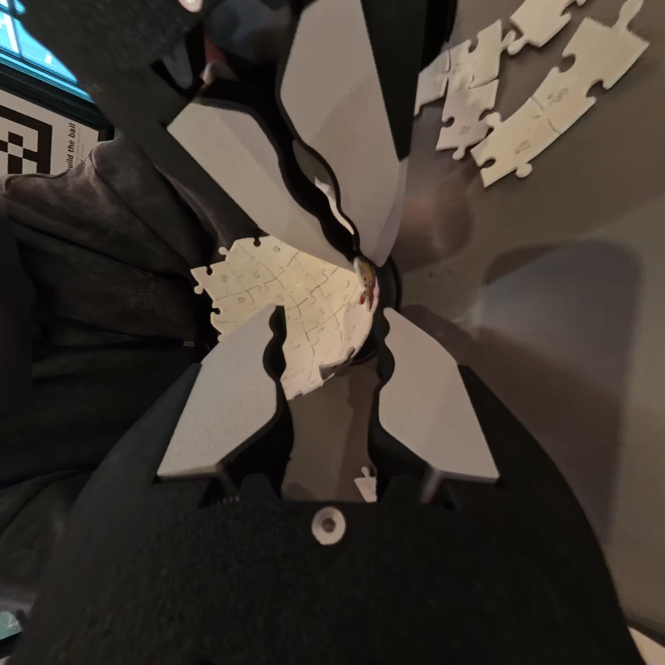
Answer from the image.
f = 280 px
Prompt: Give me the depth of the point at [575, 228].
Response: approximately 11.0 centimeters

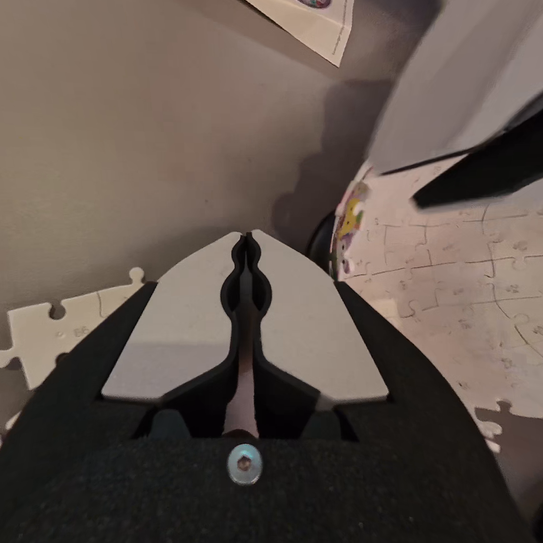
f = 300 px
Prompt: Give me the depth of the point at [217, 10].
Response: approximately 15.4 centimeters

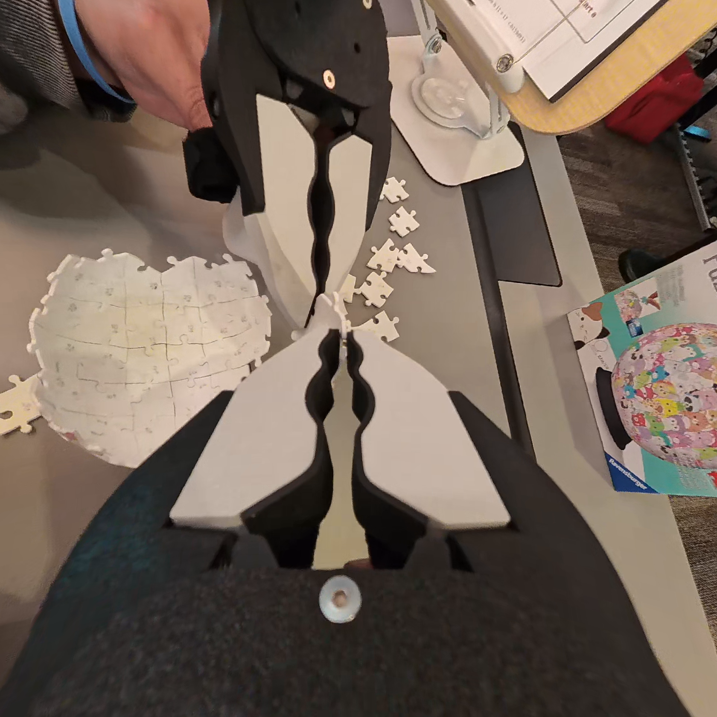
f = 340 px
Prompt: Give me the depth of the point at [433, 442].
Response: approximately 8.0 centimeters

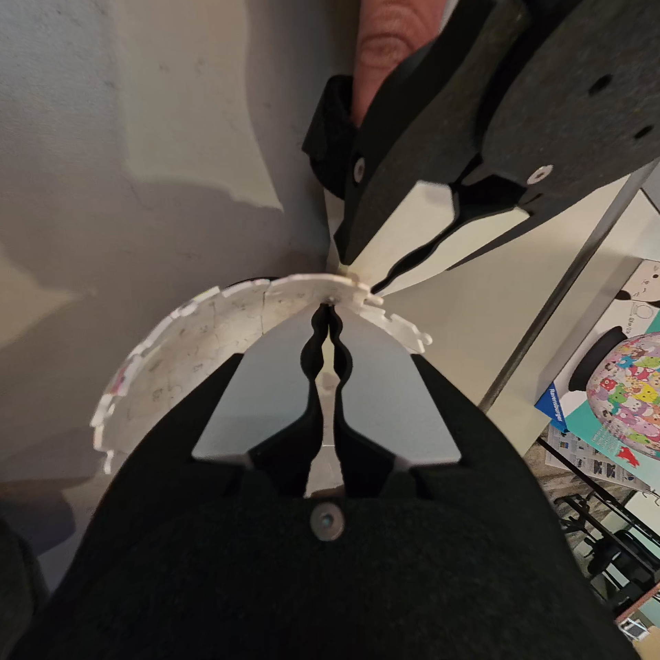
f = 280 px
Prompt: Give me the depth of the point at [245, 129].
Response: approximately 11.9 centimeters

